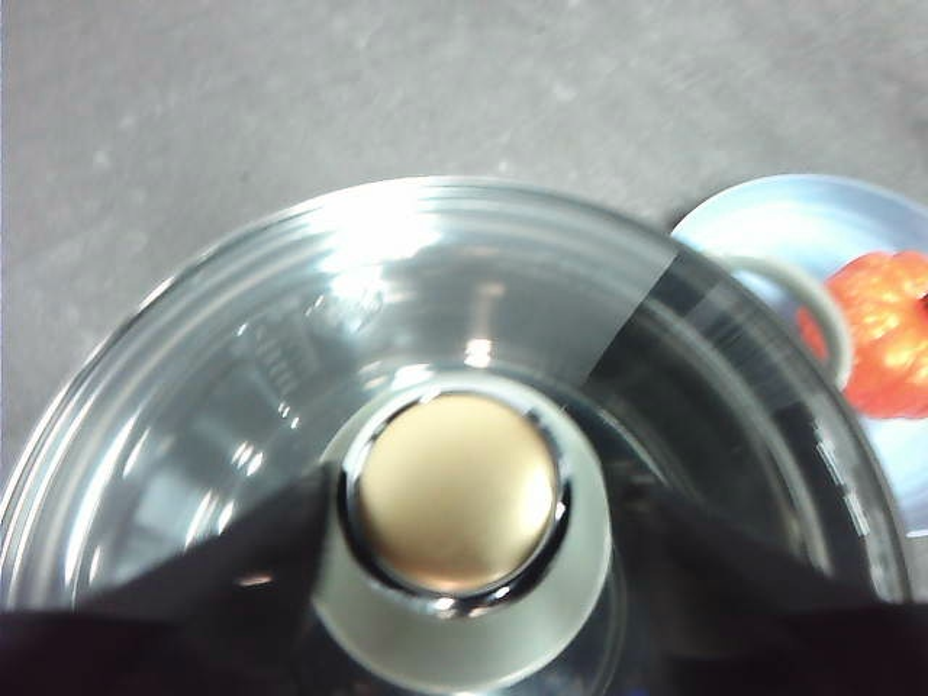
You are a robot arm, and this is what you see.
Would a ruler show the knob at <456, 495> as wider than 0.9 in?
(1) Yes (2) No
1
camera to the knob at <456, 495> distance pls
(1) 5 in (2) 22 in (3) 13 in (4) 8 in
1
